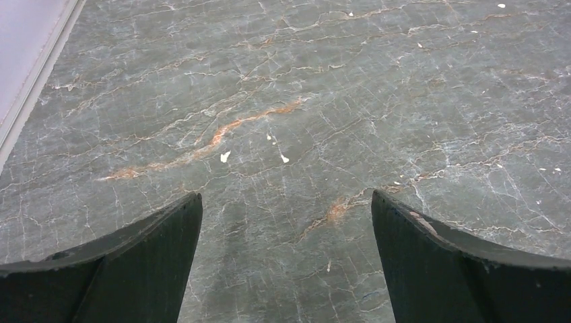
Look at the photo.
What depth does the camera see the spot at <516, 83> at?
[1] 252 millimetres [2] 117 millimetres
[1]
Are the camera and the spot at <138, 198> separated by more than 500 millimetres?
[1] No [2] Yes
[1]
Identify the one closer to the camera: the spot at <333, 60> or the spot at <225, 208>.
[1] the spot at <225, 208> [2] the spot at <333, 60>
[1]
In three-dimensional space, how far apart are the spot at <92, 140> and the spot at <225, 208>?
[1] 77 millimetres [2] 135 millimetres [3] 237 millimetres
[2]
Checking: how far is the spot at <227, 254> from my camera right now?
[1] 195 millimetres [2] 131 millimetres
[1]
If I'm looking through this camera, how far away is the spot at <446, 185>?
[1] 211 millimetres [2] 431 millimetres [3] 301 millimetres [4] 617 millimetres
[1]
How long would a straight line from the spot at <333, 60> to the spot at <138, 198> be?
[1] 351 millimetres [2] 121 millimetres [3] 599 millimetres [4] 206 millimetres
[4]
